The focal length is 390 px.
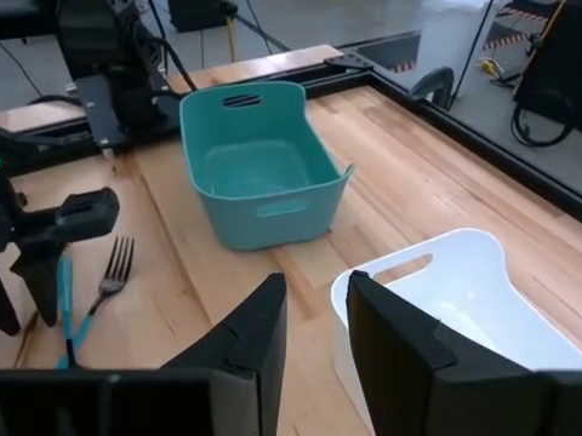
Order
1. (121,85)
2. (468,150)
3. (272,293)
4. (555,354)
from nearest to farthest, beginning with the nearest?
(272,293), (555,354), (121,85), (468,150)

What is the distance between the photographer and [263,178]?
1.513 feet

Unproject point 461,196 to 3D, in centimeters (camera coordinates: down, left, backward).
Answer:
(-2.4, -19.2, -44.9)

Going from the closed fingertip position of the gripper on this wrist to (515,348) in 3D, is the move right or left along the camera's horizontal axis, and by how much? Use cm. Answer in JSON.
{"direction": "right", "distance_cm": 15.9}

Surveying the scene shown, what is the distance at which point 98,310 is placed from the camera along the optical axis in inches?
12.96

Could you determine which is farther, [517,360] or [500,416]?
[517,360]

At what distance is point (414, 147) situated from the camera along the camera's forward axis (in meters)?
0.519

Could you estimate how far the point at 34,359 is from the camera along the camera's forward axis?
0.974 feet

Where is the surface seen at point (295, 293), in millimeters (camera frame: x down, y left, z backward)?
(67, -4, -347)

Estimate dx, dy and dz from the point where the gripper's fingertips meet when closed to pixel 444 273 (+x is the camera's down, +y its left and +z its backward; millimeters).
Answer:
(25, -112, -202)

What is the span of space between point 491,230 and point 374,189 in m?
0.129

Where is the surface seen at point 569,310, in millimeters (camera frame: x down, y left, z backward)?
(80, -240, -341)

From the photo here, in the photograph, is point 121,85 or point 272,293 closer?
point 272,293

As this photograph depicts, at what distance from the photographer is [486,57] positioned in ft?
9.064

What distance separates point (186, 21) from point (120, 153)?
2926 mm

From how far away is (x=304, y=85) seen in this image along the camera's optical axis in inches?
24.07

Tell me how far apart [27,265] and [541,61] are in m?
2.463

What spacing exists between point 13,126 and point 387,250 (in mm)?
529

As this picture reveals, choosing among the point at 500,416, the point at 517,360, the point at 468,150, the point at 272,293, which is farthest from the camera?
the point at 468,150

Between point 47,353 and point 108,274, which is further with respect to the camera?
point 108,274

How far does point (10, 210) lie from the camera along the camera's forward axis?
10.71 inches

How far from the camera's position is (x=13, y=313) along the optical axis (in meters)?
0.311

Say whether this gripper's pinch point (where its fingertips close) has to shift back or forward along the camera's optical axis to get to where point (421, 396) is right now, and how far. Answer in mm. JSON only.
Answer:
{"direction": "back", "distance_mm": 44}

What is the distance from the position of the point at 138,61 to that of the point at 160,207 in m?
0.177

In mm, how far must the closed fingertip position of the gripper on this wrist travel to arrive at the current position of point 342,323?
144

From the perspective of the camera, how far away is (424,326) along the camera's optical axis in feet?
0.246

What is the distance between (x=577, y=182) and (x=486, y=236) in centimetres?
191.2
